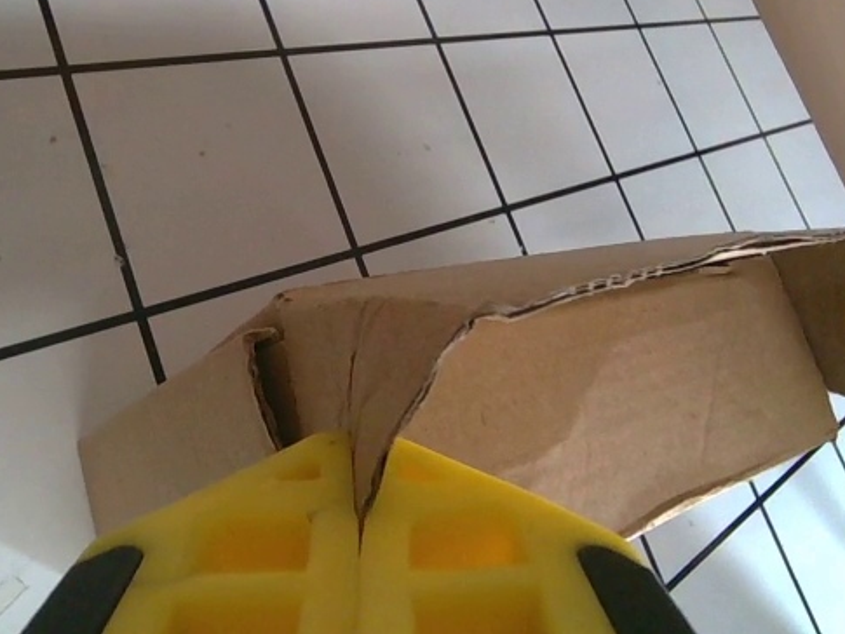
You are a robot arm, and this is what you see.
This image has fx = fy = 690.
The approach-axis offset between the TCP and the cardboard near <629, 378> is fifty-two millimetres.
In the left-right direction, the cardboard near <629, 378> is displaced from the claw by sixty-three millimetres to the right.
